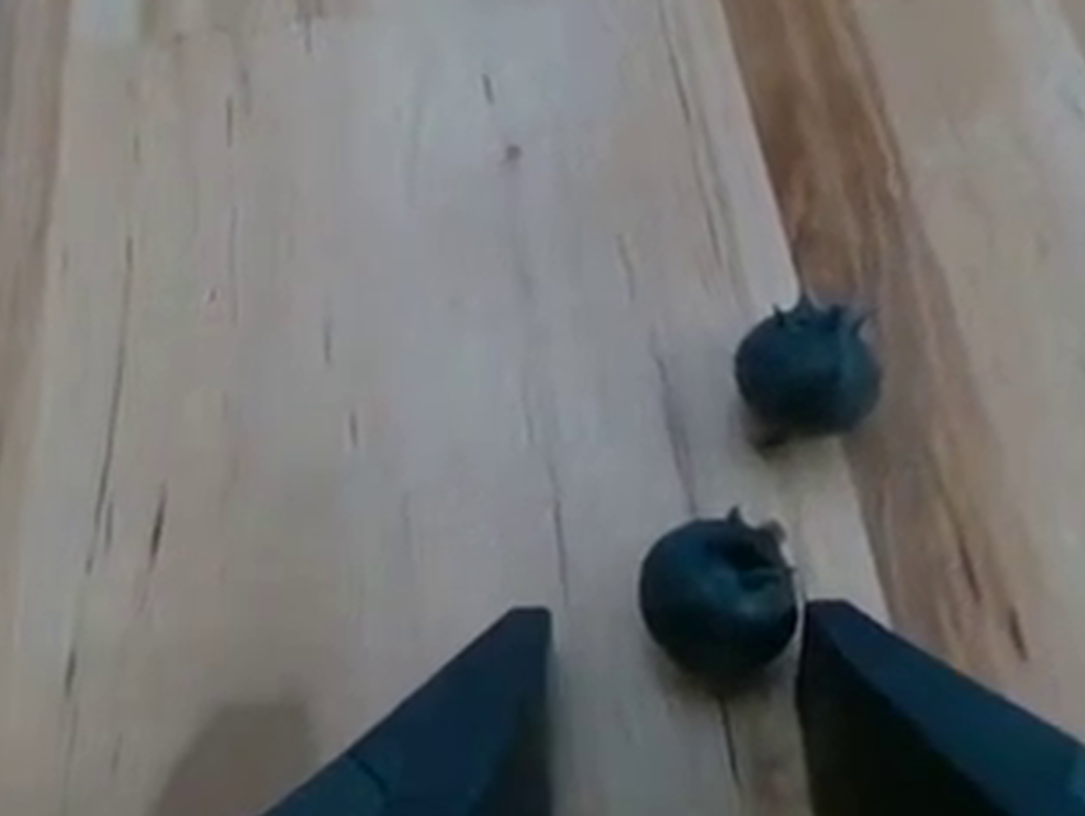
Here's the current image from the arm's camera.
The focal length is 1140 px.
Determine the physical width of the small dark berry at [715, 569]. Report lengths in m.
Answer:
0.014
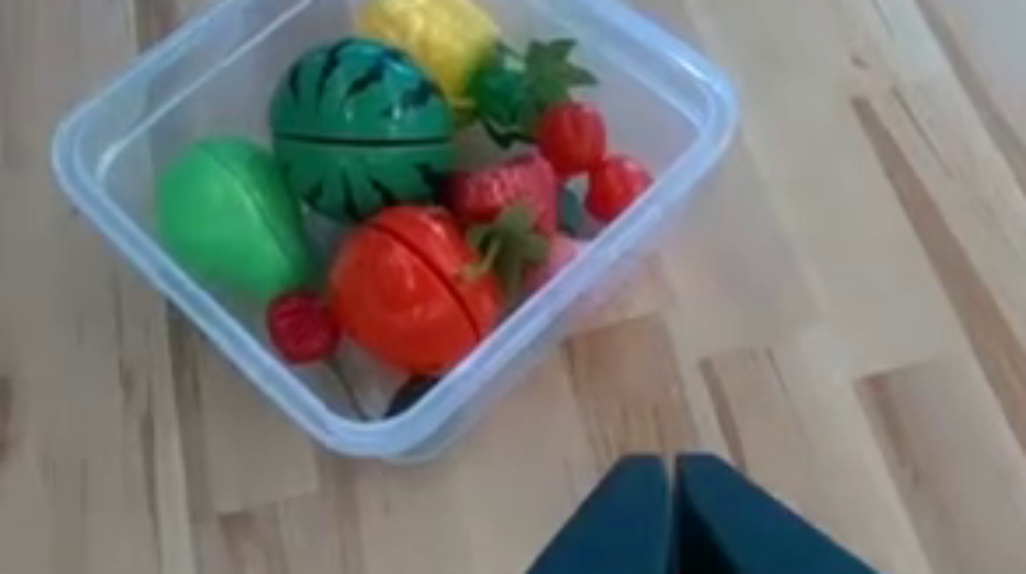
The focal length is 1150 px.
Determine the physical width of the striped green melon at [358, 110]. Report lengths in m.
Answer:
0.059
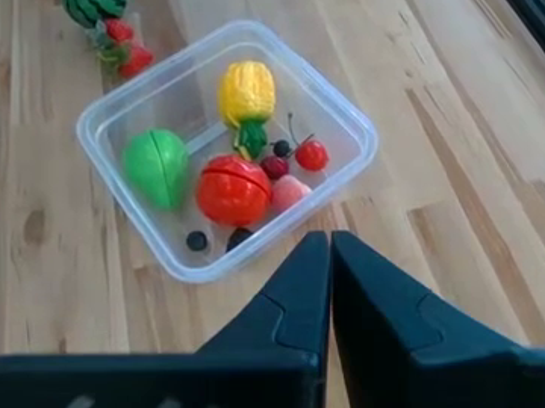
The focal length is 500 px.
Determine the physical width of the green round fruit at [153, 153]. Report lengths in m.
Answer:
0.048
